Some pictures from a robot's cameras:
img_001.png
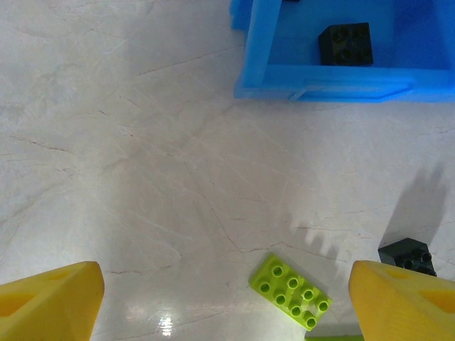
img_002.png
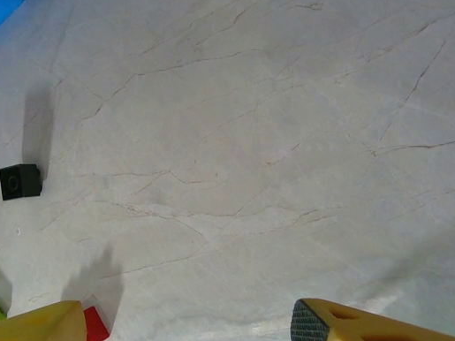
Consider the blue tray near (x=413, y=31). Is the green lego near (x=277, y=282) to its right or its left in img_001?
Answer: left
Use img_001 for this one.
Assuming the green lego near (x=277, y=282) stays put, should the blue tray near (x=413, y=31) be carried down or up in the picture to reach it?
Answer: down
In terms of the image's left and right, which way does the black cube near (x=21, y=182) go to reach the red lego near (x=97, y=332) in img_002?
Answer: right
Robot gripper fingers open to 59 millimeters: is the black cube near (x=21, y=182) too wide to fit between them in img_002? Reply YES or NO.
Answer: NO.
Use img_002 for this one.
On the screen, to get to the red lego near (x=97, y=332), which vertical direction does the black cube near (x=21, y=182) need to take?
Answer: down
